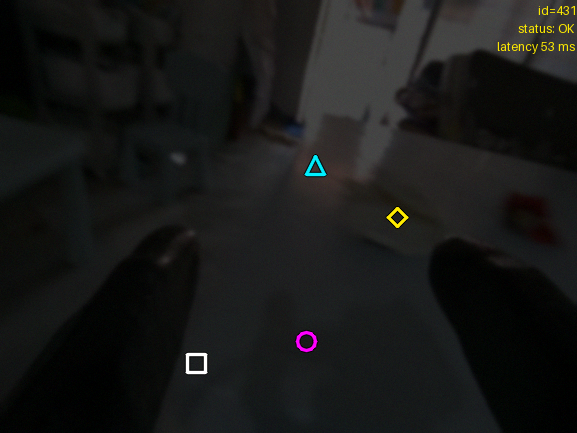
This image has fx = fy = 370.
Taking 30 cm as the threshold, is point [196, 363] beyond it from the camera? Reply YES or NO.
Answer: NO
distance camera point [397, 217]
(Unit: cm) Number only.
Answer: 35.6
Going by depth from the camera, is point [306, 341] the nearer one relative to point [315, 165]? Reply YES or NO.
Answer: YES
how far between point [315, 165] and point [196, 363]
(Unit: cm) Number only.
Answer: 35.1
